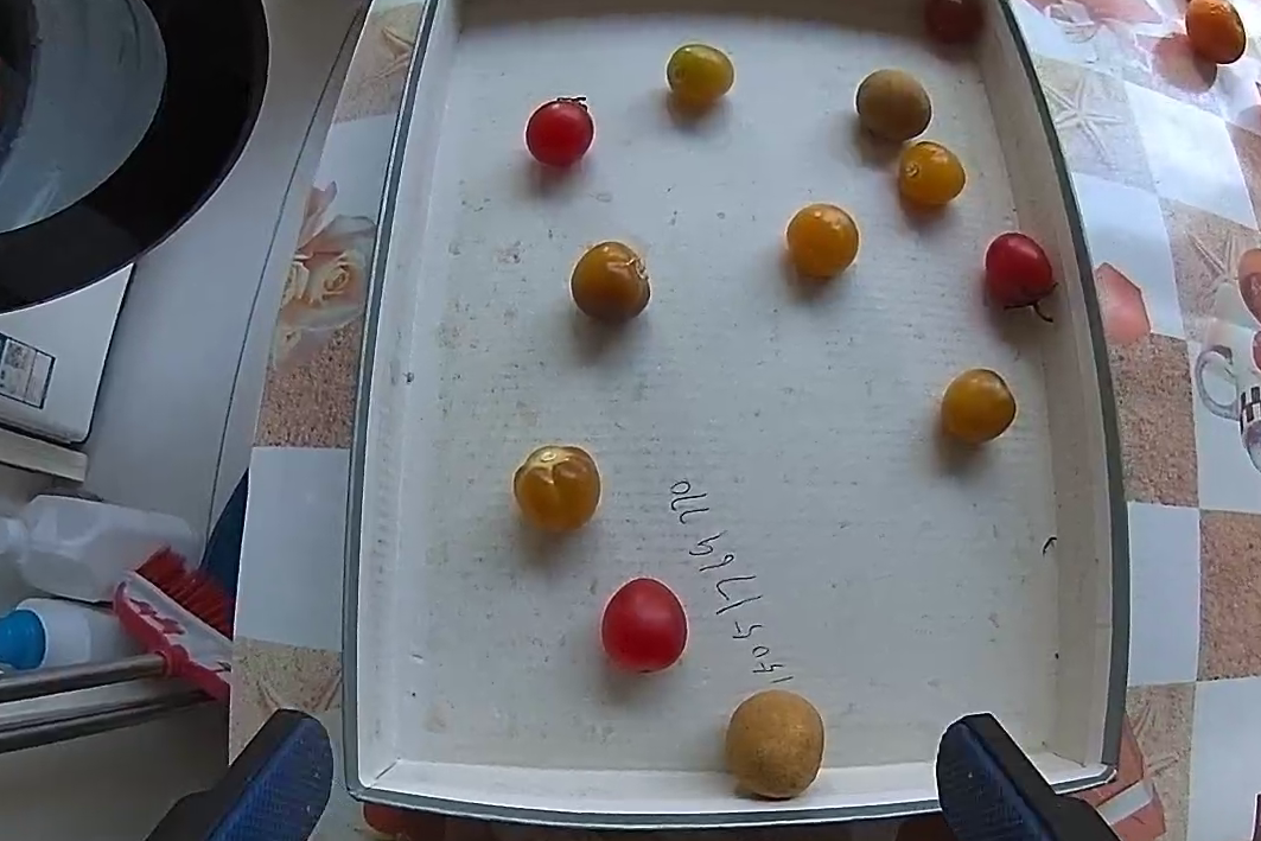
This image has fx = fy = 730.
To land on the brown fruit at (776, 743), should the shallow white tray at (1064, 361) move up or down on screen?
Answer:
down
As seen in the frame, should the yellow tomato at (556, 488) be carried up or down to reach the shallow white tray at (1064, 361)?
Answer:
up
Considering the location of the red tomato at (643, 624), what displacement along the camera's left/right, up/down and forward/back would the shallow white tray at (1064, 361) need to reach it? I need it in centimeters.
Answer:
13.2 left, 7.5 down and 1.4 back
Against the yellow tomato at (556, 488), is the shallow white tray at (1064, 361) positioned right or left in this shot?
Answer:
right
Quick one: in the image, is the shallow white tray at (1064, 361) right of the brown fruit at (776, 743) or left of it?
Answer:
right
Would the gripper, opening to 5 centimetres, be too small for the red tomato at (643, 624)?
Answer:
No
